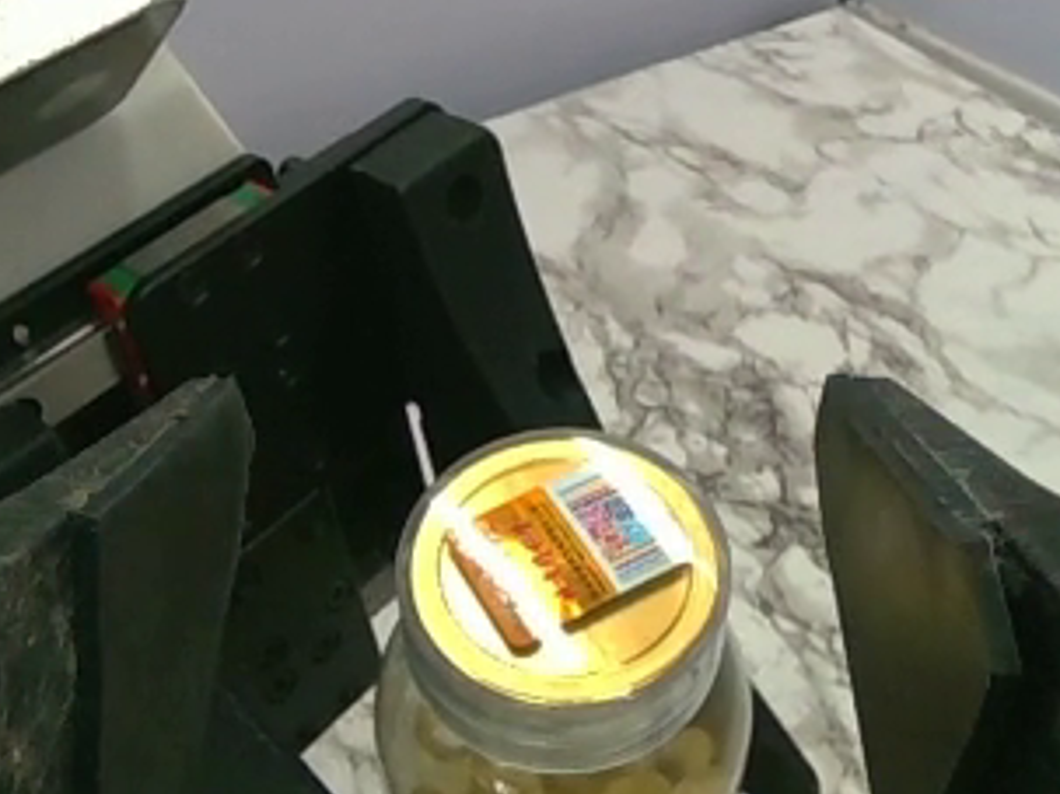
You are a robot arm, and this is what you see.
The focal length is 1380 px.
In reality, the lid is 3.8 cm wide.
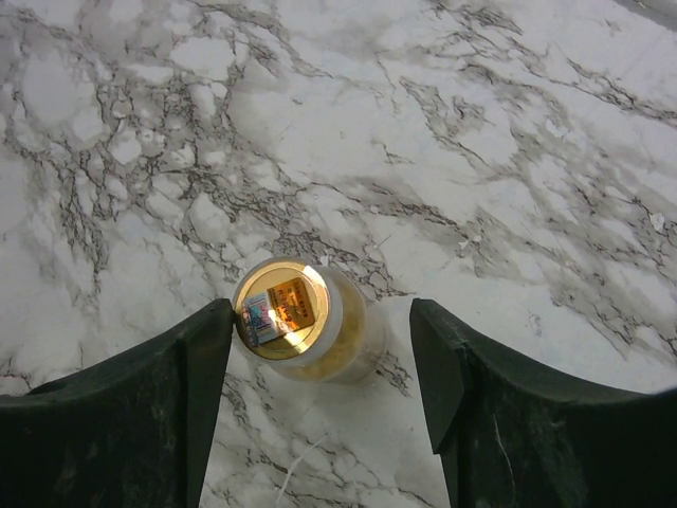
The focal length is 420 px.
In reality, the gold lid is 3.3 cm wide.
